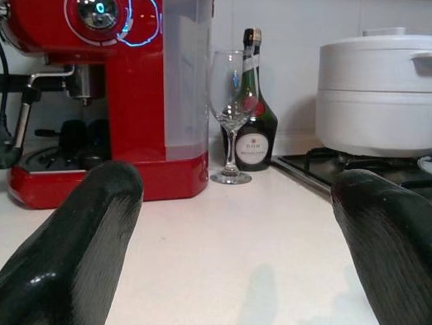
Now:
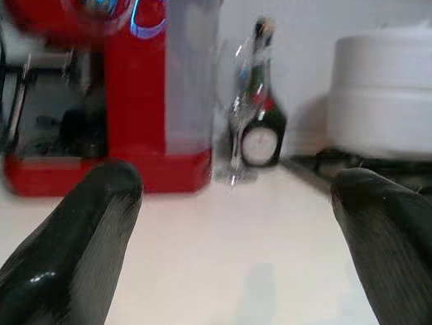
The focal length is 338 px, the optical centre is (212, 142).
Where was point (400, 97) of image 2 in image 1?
[381, 99]
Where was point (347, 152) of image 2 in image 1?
[334, 151]
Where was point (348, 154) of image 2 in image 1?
[335, 153]
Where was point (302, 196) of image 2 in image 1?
[294, 194]
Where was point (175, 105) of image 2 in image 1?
[173, 113]
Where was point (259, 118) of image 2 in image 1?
[251, 122]
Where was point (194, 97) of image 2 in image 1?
[190, 105]
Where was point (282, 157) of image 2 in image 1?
[274, 158]
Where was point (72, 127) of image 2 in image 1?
[71, 137]
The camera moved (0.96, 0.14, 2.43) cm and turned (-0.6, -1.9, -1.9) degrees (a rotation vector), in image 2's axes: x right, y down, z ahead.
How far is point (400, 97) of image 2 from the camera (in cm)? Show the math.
Match in image 1: (381, 99)
Lens distortion: small
Without the rotation = (381, 99) rotated by (0.6, 1.9, 1.9) degrees = (397, 101)
Shift in y = 101 - 97 = 4 px, too small to triangulate
Estimated depth ≈ 43.5 cm
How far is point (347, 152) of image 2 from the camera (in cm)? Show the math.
Match in image 1: (334, 151)
Lens distortion: small
Without the rotation = (334, 151) rotated by (0.6, 1.9, 1.9) degrees = (346, 152)
Shift in x = 346 - 347 = -1 px, too small to triangulate
Estimated depth ≈ 50.4 cm
